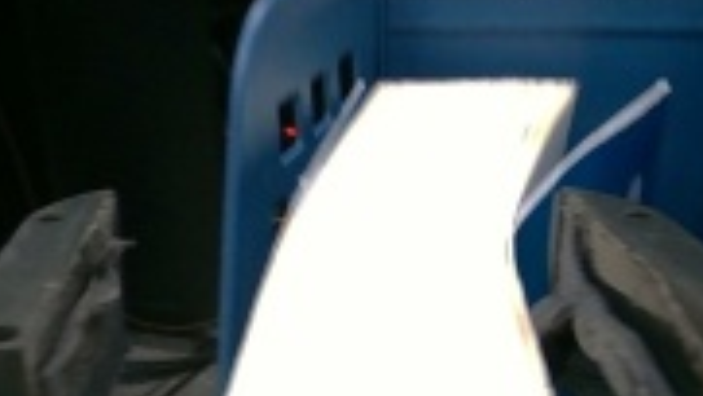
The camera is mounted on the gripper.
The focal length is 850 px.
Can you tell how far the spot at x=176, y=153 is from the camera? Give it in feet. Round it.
5 ft
